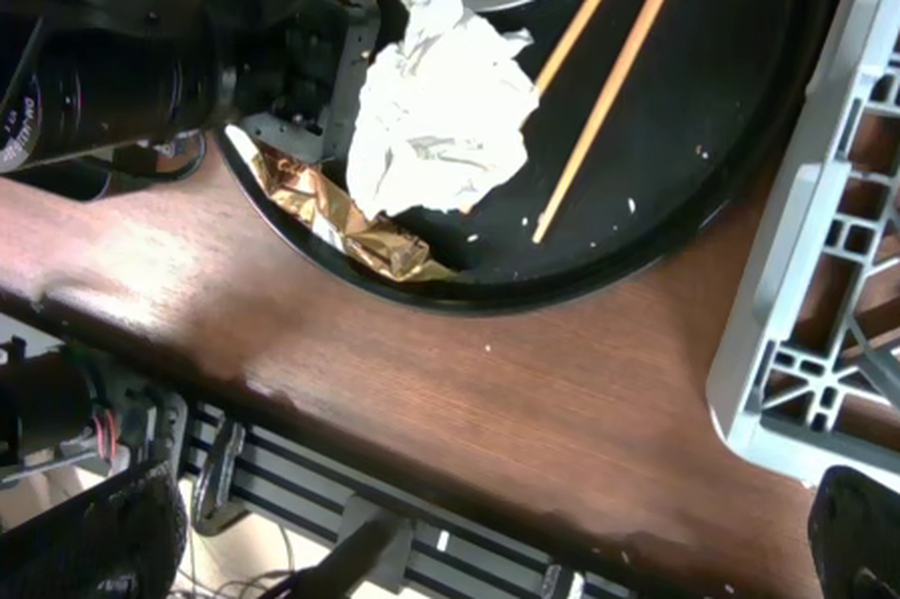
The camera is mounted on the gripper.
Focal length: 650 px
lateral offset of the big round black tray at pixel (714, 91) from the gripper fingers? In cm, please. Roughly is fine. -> 11 cm right.
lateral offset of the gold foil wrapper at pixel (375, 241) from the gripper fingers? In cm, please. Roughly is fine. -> 6 cm left.
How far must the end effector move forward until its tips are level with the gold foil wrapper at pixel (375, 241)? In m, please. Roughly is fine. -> 0.26 m.
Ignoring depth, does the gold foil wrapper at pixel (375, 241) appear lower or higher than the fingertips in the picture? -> Higher.
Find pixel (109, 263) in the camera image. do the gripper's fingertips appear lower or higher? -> Lower.
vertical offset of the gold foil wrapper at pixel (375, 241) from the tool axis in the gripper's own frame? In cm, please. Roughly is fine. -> 7 cm down.
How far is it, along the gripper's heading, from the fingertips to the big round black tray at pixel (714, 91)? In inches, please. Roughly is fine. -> 10 in.
